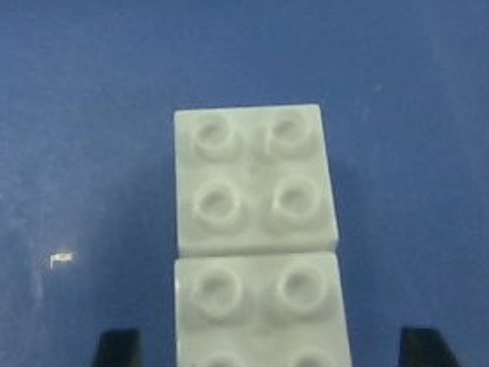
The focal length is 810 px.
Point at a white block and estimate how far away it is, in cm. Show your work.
Pixel: (262, 343)
Endpoints: (177, 354), (348, 346)
Size in pixels = sqrt((348 - 177)**2 + (354 - 346)**2) = 171 px
True size ~ 3.2 cm
Distance from the camera = focal length * true size / size in pixels = 810 * 3.2 / 171 = 15.2 cm
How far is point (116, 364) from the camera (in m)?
0.14
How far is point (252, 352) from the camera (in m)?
0.15
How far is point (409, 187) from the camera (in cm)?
19.0
